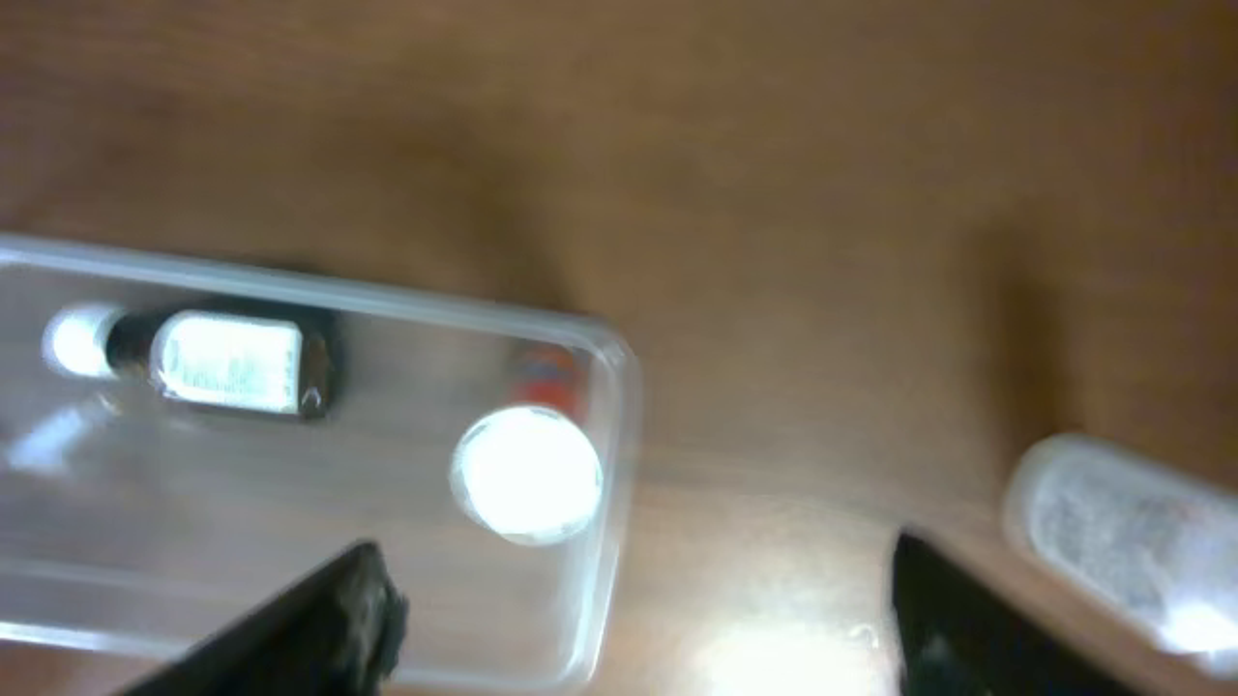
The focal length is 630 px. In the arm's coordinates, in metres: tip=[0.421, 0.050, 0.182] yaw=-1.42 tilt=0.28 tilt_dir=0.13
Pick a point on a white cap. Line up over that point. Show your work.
White cap: pixel (80, 327)
Where the gripper would land: (613, 361)
Offset right in the image ≈ -0.223 m
Offset up in the image ≈ 0.018 m
Image right, in the arm's axes = (cos(yaw), sin(yaw)) = (cos(-1.42), sin(-1.42)) = (0.150, -0.989)
Image up, in the arm's axes = (-sin(yaw), cos(yaw)) = (0.989, 0.150)
Move = offset right * image right + offset up * image up = -0.223 * (0.150, -0.989) + 0.018 * (0.989, 0.150) = (-0.016, 0.223) m
New position = tip + move = (0.421, 0.050) + (-0.016, 0.223) = (0.405, 0.273) m
Distance to move = sqrt((-0.016)^2 + 0.223^2) = 0.224 m
Lined up before the move (within 0.02 m)? 0.224 >= 0.02, so no
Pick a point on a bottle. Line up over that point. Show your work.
Bottle: pixel (229, 354)
Where the gripper would land: (613, 361)
Offset right in the image ≈ -0.155 m
Offset up in the image ≈ 0.008 m
Image right, in the arm's axes = (cos(yaw), sin(yaw)) = (cos(-1.42), sin(-1.42)) = (0.150, -0.989)
Image up, in the arm's axes = (-sin(yaw), cos(yaw)) = (0.989, 0.150)
Move = offset right * image right + offset up * image up = -0.155 * (0.150, -0.989) + 0.008 * (0.989, 0.150) = (-0.015, 0.154) m
New position = tip + move = (0.421, 0.050) + (-0.015, 0.154) = (0.406, 0.204) m
Distance to move = sqrt((-0.015)^2 + 0.154^2) = 0.155 m
Lined up before the move (within 0.02 m)? 0.155 >= 0.02, so no
